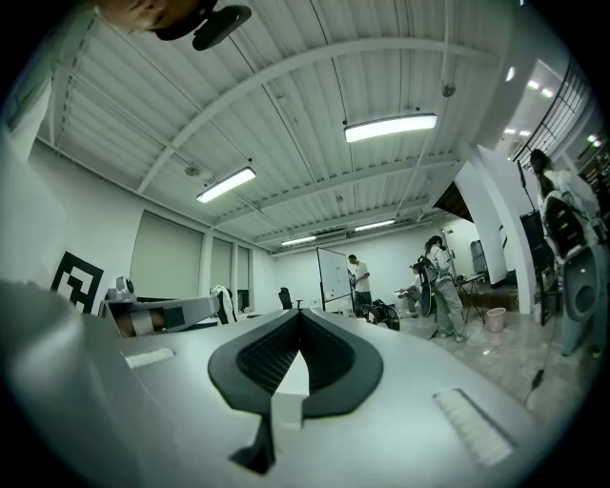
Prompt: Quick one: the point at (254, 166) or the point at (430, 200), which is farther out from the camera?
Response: It's the point at (430, 200).

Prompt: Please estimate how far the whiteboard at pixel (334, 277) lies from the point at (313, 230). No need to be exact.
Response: That's roughly 7 feet.

